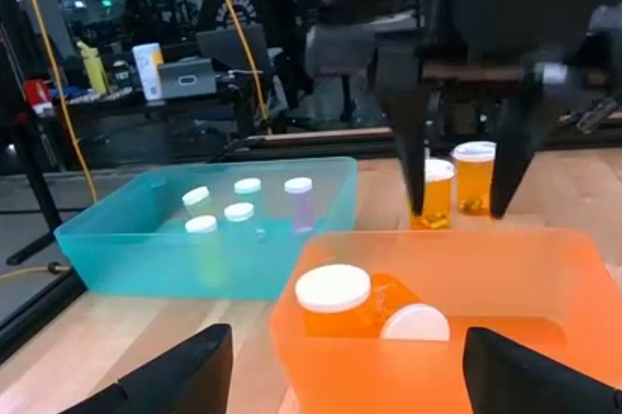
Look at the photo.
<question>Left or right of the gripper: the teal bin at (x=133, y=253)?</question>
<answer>left</answer>
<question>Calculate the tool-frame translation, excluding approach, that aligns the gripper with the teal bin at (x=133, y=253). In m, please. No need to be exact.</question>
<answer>left 0.16 m / down 0.08 m</answer>
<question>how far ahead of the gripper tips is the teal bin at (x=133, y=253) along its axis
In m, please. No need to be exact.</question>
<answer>0.31 m</answer>
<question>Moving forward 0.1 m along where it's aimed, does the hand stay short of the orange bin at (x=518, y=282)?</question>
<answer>yep</answer>
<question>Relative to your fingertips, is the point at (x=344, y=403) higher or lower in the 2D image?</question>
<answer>lower</answer>
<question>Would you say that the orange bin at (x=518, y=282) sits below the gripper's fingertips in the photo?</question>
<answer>nope</answer>
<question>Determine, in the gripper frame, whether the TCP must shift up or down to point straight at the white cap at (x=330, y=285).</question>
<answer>down</answer>
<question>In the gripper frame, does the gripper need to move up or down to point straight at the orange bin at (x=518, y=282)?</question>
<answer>down</answer>
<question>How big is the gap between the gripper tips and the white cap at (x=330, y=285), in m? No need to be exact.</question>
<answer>0.19 m</answer>
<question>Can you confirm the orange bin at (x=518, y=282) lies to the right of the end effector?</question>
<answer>yep</answer>
